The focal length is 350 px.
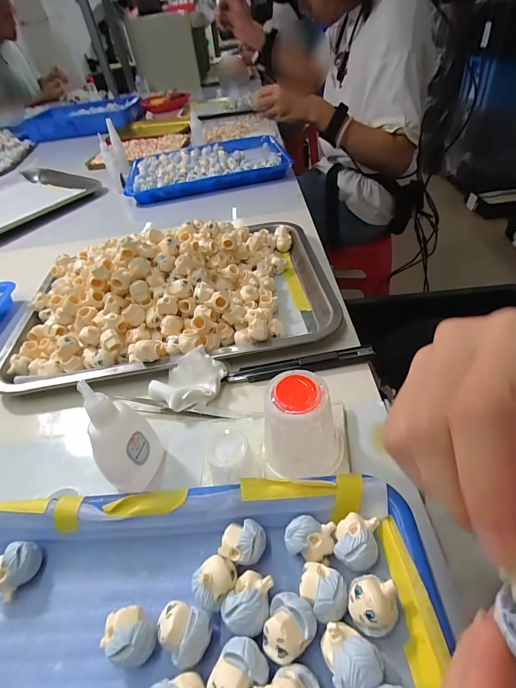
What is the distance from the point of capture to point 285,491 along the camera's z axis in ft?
0.701

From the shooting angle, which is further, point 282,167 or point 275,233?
point 282,167

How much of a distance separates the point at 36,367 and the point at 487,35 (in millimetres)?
2651

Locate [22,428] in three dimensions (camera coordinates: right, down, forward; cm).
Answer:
(-21.1, 7.6, 31.8)

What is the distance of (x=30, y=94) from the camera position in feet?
5.734

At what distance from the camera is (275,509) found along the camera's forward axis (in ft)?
0.709

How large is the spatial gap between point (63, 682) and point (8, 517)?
9.6 centimetres

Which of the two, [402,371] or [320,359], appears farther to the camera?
[402,371]

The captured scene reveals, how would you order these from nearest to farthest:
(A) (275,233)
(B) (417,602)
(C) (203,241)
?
(B) (417,602)
(C) (203,241)
(A) (275,233)

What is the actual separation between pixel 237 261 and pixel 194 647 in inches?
14.34

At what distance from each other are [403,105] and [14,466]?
90.1cm

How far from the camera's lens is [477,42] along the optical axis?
1906mm

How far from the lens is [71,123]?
1.095m

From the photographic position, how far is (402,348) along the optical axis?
0.638 metres

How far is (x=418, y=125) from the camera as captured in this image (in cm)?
74.8

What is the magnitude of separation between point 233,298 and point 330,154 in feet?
2.353

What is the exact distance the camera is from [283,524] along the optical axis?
0.222m

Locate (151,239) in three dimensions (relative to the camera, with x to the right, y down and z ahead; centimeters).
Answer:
(-12.2, -11.9, 40.4)

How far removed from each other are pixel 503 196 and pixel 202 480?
2.462 meters

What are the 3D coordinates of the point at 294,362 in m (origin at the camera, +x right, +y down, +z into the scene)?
(0.034, 0.017, 0.325)

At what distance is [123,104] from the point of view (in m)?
1.181

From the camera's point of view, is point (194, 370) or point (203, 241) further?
point (203, 241)

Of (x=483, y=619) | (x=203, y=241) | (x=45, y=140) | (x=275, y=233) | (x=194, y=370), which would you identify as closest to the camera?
(x=483, y=619)
